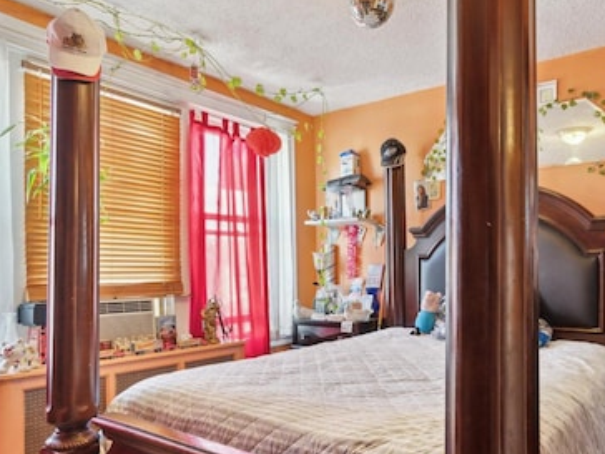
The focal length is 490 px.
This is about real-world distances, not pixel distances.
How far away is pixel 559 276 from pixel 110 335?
2831 mm

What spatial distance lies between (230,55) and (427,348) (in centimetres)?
230

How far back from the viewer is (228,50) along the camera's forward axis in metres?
3.35

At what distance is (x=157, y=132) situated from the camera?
351 cm

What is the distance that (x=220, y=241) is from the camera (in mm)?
3715

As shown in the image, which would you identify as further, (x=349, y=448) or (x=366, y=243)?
(x=366, y=243)

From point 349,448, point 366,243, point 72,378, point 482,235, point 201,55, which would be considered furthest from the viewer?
point 366,243

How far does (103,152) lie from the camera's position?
3225 mm

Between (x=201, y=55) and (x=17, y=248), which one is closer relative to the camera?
(x=17, y=248)

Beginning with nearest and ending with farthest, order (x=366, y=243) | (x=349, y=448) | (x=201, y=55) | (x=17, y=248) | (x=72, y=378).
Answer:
1. (x=349, y=448)
2. (x=72, y=378)
3. (x=17, y=248)
4. (x=201, y=55)
5. (x=366, y=243)

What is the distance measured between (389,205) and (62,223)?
228 cm

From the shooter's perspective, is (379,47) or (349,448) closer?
(349,448)

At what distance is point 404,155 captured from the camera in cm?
363

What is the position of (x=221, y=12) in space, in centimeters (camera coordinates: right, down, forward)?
(-42, -117, 288)

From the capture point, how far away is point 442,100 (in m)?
3.79

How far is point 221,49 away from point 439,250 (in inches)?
77.5

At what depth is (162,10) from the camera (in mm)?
2894

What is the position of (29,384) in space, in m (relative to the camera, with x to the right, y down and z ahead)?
(-1.27, 0.76, 2.43)

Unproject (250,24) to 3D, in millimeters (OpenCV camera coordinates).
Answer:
(-277, -1159, 2993)

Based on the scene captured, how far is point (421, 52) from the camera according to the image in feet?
10.5

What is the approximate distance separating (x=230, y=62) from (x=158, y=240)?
1.31 meters

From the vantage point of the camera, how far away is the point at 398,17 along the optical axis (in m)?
2.80

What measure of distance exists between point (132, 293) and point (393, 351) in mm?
1770
